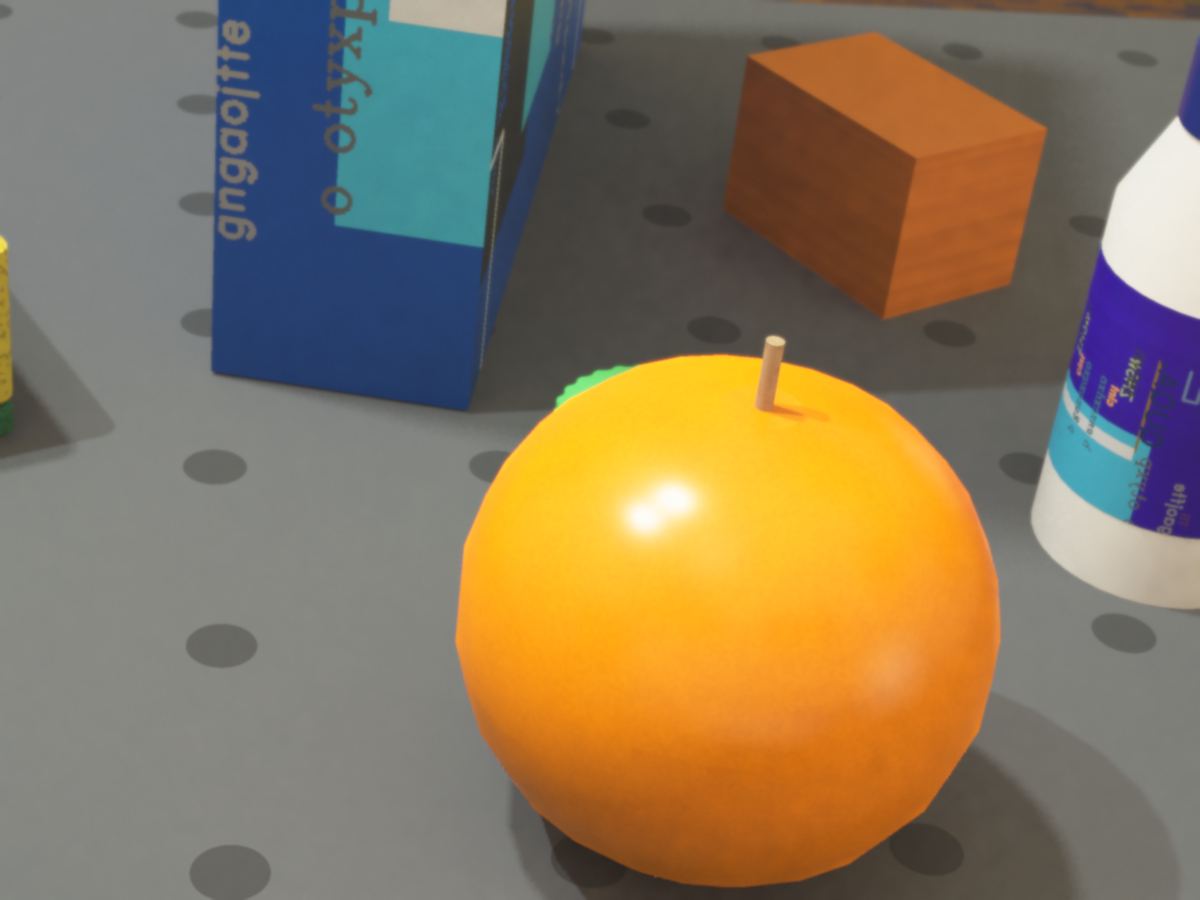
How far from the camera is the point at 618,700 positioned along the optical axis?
280mm

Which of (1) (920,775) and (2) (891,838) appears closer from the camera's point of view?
(1) (920,775)

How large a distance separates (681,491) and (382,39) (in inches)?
5.20

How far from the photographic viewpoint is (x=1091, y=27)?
2.065 feet

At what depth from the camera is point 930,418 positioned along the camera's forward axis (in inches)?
17.16

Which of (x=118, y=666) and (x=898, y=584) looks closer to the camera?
(x=898, y=584)

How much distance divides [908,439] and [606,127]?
0.817 ft

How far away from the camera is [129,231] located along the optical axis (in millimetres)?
464

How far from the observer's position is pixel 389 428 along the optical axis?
41.1cm

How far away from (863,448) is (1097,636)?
0.107 meters

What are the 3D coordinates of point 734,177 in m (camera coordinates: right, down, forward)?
(0.030, -0.061, 0.498)

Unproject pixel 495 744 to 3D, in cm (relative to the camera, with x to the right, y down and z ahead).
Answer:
(-1.4, 4.0, 30.3)

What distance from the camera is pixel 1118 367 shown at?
0.374 m

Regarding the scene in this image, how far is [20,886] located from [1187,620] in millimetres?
203

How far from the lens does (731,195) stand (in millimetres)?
500

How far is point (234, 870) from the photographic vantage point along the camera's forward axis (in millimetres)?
310

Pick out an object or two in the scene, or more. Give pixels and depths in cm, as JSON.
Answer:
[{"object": "block", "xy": [881, 172], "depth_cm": 45.8}]

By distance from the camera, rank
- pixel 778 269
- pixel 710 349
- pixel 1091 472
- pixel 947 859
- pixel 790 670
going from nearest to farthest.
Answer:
pixel 790 670 < pixel 947 859 < pixel 1091 472 < pixel 710 349 < pixel 778 269
